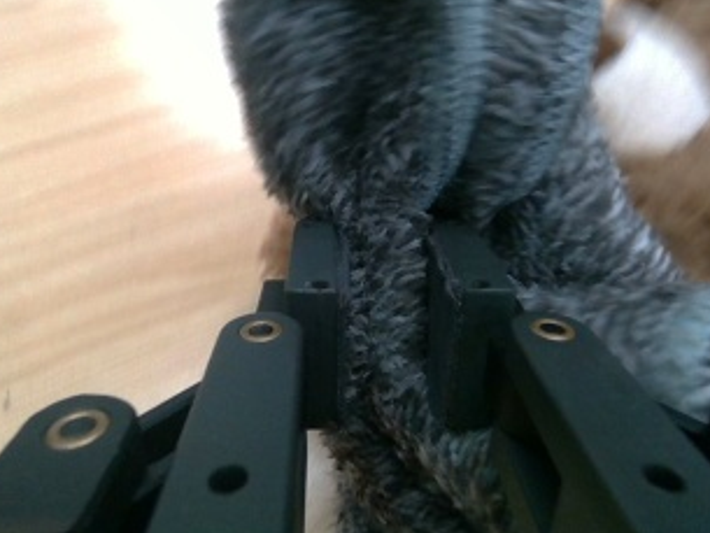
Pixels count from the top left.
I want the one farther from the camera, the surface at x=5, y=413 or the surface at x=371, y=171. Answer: The surface at x=5, y=413.
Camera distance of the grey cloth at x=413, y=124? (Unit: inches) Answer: About 3.7 inches.
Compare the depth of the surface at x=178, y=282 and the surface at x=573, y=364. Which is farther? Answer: The surface at x=178, y=282.
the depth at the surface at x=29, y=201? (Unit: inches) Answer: About 8.8 inches.
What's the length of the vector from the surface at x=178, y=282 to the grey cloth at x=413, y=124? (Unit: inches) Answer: About 5.6 inches.
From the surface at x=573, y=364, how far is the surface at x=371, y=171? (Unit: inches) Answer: About 2.1 inches.
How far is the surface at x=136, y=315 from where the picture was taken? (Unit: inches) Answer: About 7.7 inches.
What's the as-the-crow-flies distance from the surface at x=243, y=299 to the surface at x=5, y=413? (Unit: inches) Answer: About 3.6 inches.
